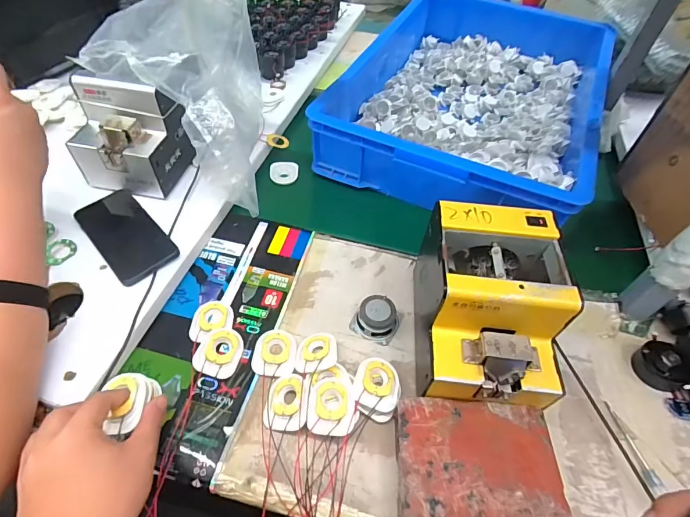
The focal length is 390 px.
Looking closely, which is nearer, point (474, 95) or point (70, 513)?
point (70, 513)

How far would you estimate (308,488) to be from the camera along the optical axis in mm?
379

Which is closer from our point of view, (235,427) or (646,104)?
(235,427)

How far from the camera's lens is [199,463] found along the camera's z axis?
39.1cm

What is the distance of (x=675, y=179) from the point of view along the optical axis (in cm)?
53.3

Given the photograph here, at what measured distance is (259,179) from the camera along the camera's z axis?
0.67 metres

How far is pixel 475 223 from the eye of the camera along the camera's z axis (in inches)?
16.49

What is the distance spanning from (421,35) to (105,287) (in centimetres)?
88.4

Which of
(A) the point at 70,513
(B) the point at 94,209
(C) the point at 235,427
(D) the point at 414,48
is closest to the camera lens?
(A) the point at 70,513

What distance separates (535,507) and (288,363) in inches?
10.65

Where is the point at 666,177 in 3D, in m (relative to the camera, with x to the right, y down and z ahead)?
(0.438, -0.111, 0.552)

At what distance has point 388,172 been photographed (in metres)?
0.64

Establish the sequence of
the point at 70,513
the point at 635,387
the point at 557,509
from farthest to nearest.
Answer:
the point at 635,387 → the point at 557,509 → the point at 70,513

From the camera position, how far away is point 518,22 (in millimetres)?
905

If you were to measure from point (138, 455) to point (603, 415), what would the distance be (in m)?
0.47

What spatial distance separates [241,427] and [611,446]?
38.4cm

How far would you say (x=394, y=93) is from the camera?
0.79 m

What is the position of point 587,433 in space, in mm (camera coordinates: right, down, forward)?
(259, 187, 435)

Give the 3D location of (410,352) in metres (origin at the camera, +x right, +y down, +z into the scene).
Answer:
(0.078, 0.113, 0.480)

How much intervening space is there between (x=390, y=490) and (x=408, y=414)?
0.07 meters

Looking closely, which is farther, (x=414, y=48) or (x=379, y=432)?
(x=414, y=48)

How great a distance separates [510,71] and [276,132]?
550 millimetres

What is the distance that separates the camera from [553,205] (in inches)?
20.39
